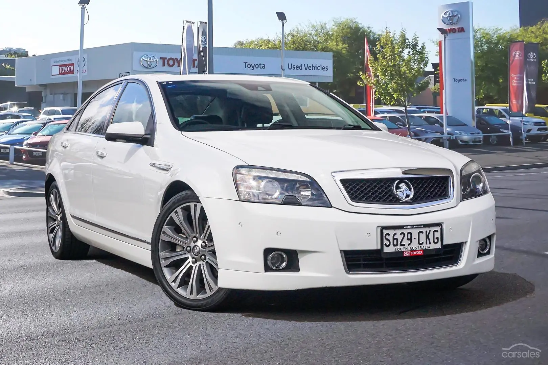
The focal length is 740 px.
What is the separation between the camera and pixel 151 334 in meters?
4.16

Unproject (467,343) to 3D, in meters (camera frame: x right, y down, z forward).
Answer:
(1.01, 0.84, 3.85)

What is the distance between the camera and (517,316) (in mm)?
4402

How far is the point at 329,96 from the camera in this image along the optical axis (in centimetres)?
643

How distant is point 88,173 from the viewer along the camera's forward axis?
6012 millimetres

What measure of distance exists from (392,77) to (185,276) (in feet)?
93.8

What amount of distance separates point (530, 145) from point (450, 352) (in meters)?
29.8

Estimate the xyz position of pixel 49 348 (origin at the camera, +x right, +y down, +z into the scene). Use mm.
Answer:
(-1188, 881, 3896)

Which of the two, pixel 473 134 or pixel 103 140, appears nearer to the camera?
pixel 103 140

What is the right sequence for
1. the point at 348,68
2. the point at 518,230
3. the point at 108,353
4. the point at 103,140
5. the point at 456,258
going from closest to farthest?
the point at 108,353, the point at 456,258, the point at 103,140, the point at 518,230, the point at 348,68

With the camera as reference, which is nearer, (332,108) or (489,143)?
(332,108)

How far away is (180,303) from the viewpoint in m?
4.69

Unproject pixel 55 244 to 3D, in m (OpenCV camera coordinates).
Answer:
(-2.06, 0.58, 6.95)

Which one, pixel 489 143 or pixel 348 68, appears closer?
pixel 489 143

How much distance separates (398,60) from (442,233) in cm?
2877

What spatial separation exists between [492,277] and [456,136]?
24877mm

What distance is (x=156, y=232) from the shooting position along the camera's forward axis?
483cm

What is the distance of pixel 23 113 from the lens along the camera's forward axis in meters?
37.3

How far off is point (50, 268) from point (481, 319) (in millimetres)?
3789

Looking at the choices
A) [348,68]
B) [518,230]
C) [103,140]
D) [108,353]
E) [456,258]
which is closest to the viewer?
[108,353]

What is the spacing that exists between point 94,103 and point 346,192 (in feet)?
10.8

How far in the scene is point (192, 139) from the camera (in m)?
4.90

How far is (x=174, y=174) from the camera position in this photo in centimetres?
478
